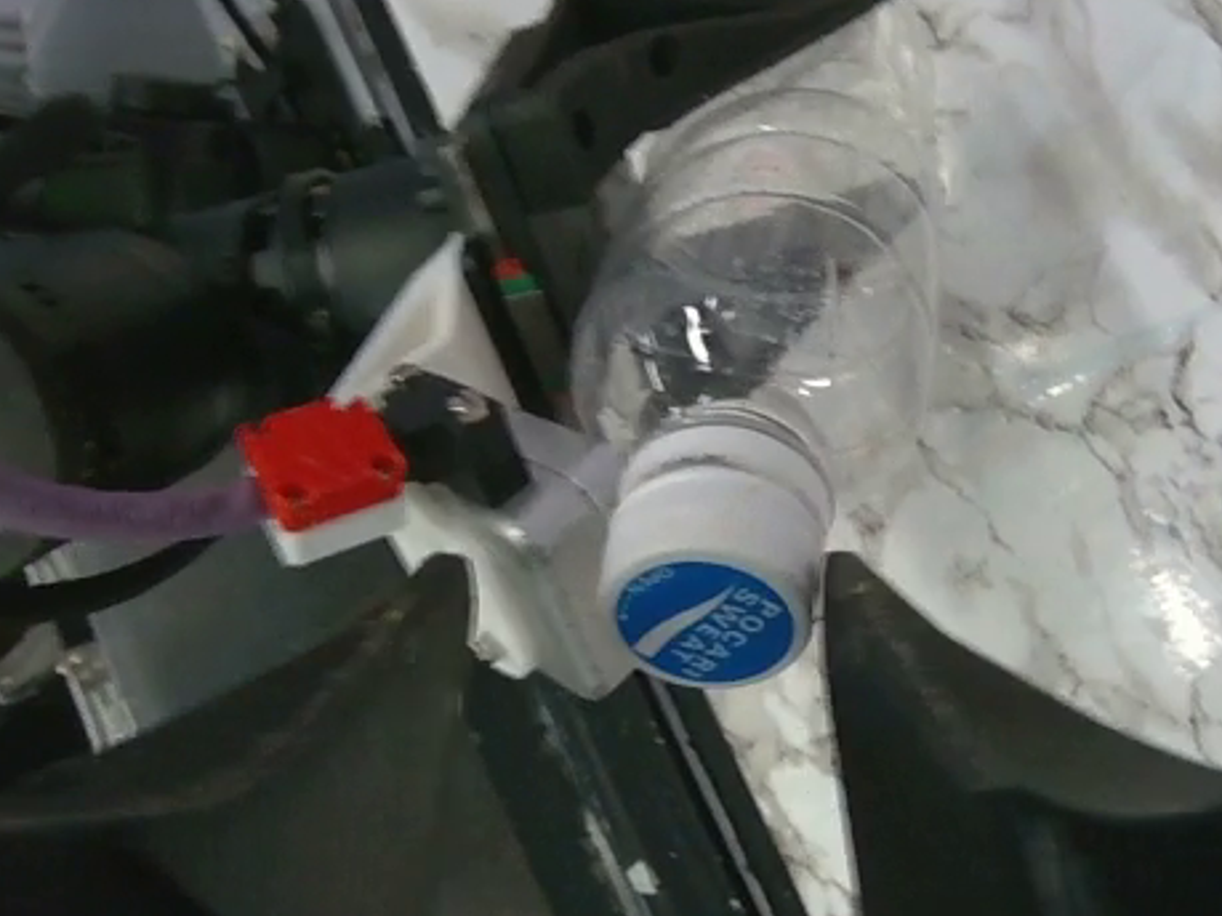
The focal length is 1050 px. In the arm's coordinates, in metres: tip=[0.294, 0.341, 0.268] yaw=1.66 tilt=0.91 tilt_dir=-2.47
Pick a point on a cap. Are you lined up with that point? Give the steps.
Cap: at (706, 603)
Going straight down, the gripper lands at: (645, 572)
Error right in the picture: about 0.016 m
Error up in the picture: about 0.001 m
Picture right, in the arm's axes = (cos(yaw), sin(yaw)) = (cos(1.66), sin(1.66)) = (-0.089, 0.996)
Picture up, in the arm's axes = (-sin(yaw), cos(yaw)) = (-0.996, -0.089)
Move = error right * picture right + error up * picture up = 0.016 * (-0.089, 0.996) + 0.001 * (-0.996, -0.089) = (-0.002, 0.016) m
Goal = tip + move = (0.294, 0.341) + (-0.002, 0.016) = (0.292, 0.357) m
Distance to move = sqrt((-0.002)^2 + 0.016^2) = 0.016 m
Lined up (within 0.02 m)? 0.016 < 0.02, so yes
